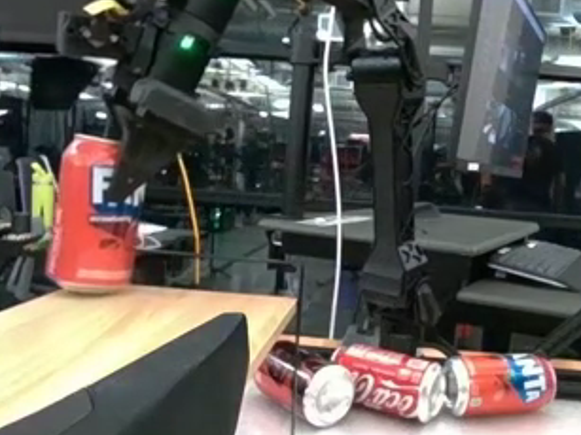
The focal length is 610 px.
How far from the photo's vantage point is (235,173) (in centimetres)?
356.8

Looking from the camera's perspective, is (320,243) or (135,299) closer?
(135,299)

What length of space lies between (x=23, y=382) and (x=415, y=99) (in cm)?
50.1

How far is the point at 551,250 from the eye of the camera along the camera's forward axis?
4.358 ft

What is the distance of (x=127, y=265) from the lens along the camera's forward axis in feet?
1.700

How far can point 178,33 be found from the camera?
49.7 cm

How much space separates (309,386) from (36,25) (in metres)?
3.486

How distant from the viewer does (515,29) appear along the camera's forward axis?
1187 millimetres

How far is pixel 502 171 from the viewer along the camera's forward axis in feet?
4.271

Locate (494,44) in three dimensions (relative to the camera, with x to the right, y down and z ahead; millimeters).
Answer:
(374, -317, 1085)

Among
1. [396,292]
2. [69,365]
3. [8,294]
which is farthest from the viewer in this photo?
[8,294]

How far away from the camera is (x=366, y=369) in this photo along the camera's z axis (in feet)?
2.160

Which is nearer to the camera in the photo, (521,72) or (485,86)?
(485,86)

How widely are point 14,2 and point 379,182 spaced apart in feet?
11.253

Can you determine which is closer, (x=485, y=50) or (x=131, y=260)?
(x=131, y=260)

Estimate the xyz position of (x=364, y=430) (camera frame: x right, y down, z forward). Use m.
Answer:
(0.077, 0.220, 0.624)

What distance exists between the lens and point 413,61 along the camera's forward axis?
0.673m

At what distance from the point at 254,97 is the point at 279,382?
2995 millimetres

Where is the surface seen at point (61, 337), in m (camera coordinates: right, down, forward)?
(-0.144, 0.077, 0.412)

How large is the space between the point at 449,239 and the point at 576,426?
0.511 metres

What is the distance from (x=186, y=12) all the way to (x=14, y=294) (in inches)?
107.50

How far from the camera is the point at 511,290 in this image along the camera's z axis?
1.078 metres

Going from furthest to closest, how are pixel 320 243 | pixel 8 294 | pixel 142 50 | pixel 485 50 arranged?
pixel 8 294
pixel 320 243
pixel 485 50
pixel 142 50
